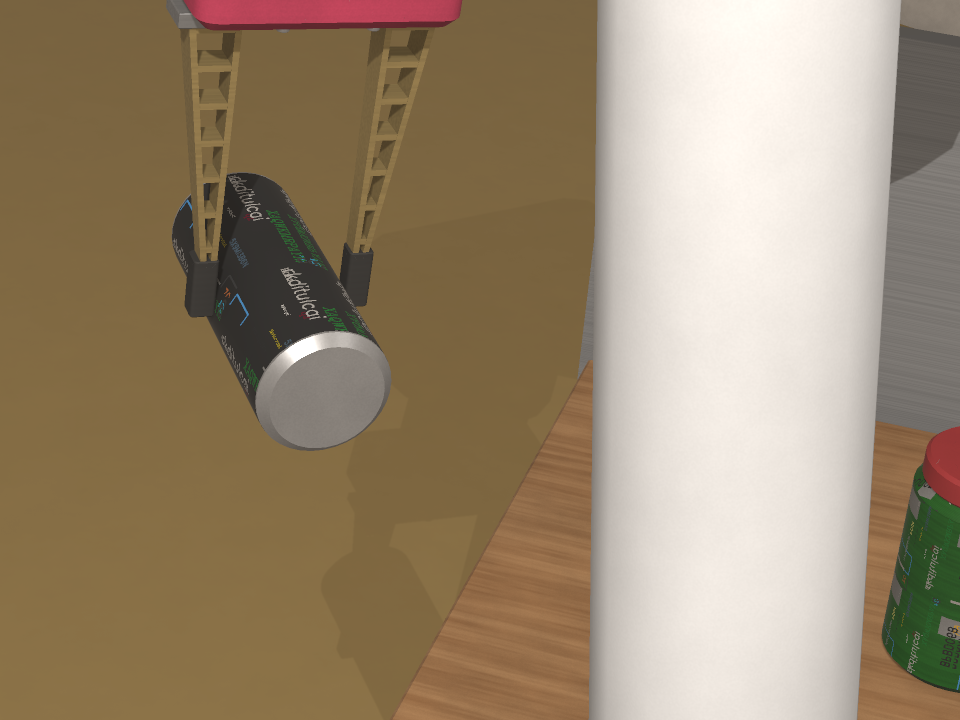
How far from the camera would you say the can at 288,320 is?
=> I'd say 0.81m.
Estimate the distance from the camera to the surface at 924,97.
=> Close to 1.34m.
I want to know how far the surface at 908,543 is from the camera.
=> 1.15m.
